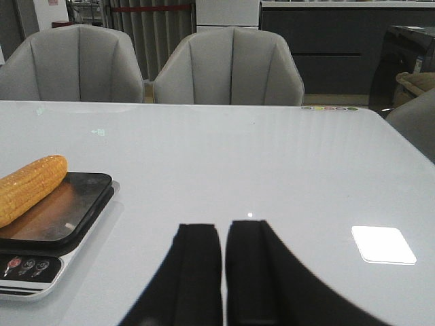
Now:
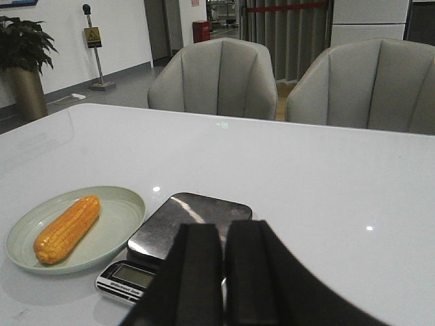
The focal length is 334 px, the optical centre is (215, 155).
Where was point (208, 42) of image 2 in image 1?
[62, 28]
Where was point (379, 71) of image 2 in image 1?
[235, 56]
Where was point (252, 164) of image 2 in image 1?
[116, 140]
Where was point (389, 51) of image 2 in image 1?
[240, 38]
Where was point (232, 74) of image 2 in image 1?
[93, 61]
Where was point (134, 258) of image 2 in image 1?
out of view
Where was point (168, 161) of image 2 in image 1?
[15, 148]
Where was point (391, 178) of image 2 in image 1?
[247, 139]
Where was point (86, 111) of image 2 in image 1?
out of view
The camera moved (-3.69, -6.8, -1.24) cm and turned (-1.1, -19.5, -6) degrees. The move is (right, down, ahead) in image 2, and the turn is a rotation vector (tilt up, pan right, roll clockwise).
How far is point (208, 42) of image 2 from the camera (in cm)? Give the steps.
Match in image 1: (62, 28)
Lens distortion: small
Corrected for the turn = (62, 28) rotated by (1.1, 19.5, 6) degrees = (197, 23)
Shift in y = 23 - 42 = -19 px
Pixels from centre = 23 - 155 = -132 px
Depth = (focal length * move down - pixels from centre * move ahead) / shift = (334 * (-6.8) - (-132) * (-1.24)) / (-19) = (-2271.2 - 163.68) / (-19) = -2434.88 / (-19) = 128.2 cm
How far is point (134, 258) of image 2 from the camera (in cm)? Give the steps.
Match in image 1: out of view, so can't triangulate
Estimated depth ~ 43.2 cm
